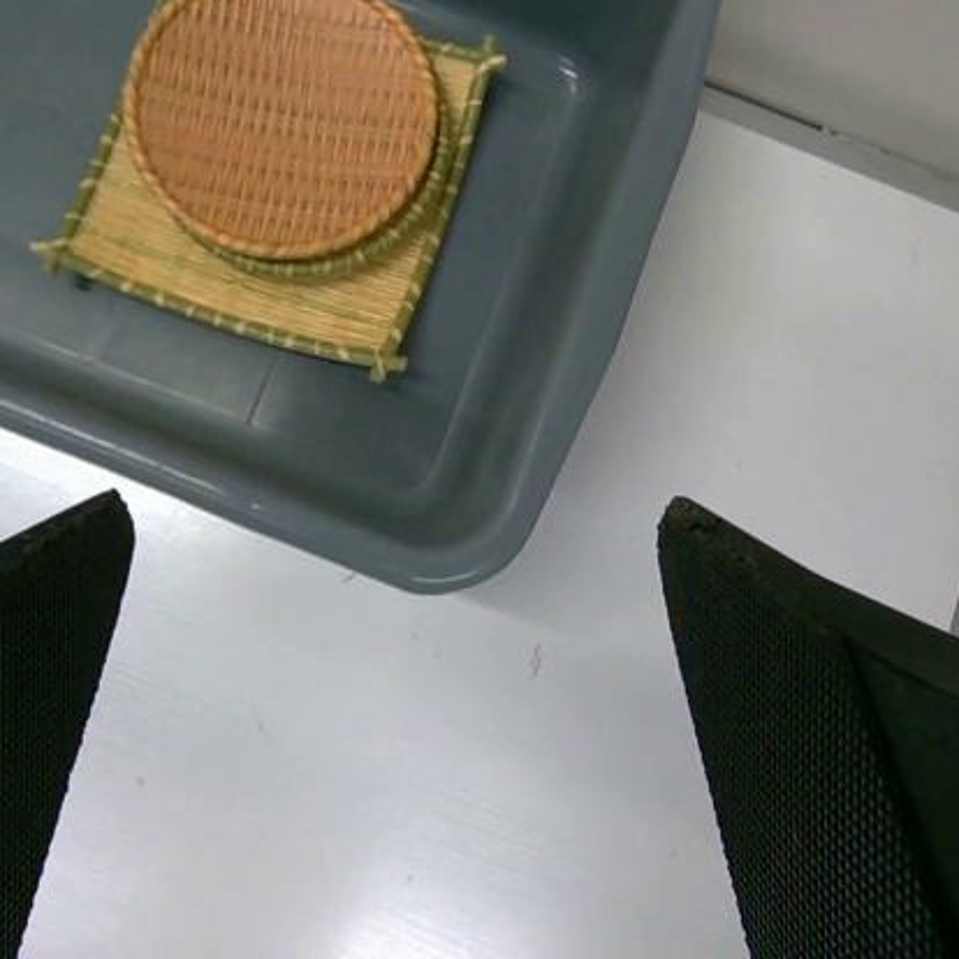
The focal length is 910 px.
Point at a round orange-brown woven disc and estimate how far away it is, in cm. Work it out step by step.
Position in the image: (281, 96)
Edges: (123, 110), (436, 110)
Size in pixels = 436 - 123 = 313 px
Actual size ≈ 17.8 cm
Distance = focal length · actual size / size in pixels = 910 · 17.8 / 313 = 51.8 cm
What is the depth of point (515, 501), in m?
0.399
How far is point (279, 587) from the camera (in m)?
0.525
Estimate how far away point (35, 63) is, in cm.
55.6
